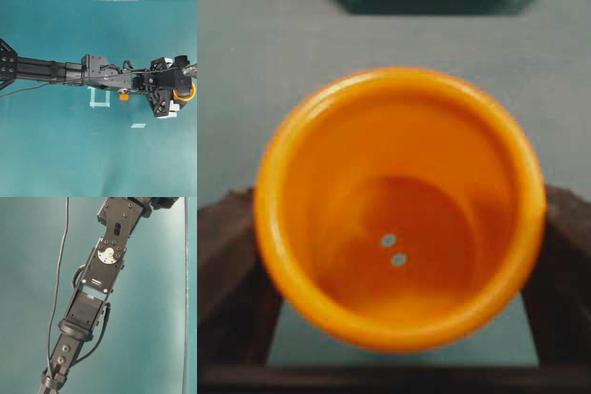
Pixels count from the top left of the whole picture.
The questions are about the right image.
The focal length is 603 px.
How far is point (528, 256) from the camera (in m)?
0.111
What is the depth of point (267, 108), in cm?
23.2
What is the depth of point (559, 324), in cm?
11.4
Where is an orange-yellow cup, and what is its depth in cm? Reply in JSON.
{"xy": [401, 210], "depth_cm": 15.6}
